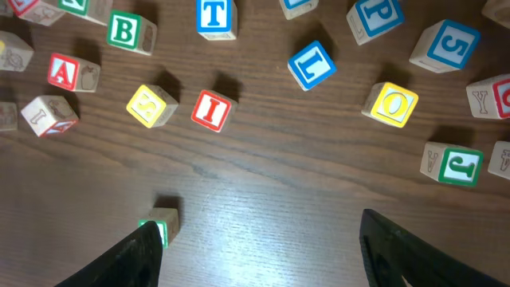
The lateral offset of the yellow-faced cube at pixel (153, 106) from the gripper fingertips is 3.6 inches to the left.
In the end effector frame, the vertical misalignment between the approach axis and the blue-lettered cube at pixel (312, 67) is 1.5 inches up.
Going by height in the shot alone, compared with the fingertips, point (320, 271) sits lower.
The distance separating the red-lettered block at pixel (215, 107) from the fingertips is 6.1 inches.
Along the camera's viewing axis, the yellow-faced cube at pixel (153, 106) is 9.4 inches out.
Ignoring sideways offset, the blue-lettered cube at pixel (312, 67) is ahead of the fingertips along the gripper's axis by 5.9 inches.
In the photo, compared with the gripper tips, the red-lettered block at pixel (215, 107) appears higher.
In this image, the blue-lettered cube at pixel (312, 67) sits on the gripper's right.
